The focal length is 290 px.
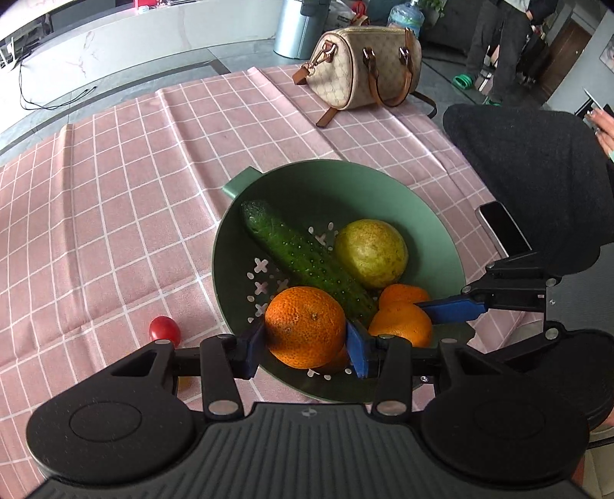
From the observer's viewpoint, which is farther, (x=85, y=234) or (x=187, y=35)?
(x=187, y=35)

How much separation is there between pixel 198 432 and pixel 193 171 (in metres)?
0.306

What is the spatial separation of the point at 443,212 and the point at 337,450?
1.229 ft

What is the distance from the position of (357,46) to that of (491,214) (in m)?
0.324

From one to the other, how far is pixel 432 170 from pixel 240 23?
154.8 centimetres

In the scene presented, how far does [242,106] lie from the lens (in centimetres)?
38.0

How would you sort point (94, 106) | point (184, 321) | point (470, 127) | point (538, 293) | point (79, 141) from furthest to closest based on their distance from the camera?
1. point (94, 106)
2. point (470, 127)
3. point (79, 141)
4. point (184, 321)
5. point (538, 293)

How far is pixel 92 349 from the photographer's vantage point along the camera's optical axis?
0.196m

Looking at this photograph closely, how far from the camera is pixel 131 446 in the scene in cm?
4.1

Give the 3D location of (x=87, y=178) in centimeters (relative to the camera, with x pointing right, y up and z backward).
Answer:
(-27.8, 9.8, -27.1)

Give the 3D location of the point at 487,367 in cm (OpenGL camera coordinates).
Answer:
(5.6, -3.5, -7.2)

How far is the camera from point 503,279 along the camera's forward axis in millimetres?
152

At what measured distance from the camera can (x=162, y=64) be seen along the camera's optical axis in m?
1.085

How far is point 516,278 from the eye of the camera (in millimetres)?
151

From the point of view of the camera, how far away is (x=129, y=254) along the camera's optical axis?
24.5cm

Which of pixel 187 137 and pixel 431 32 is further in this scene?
pixel 431 32

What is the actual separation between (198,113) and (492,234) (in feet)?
1.517

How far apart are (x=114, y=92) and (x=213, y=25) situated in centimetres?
65.5

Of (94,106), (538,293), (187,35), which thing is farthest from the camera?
(187,35)

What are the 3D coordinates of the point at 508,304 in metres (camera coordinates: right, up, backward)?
(0.125, -0.030, -0.145)

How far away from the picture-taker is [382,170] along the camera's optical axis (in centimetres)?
36.9

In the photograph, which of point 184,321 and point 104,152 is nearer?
point 184,321

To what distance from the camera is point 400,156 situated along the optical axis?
0.399 meters
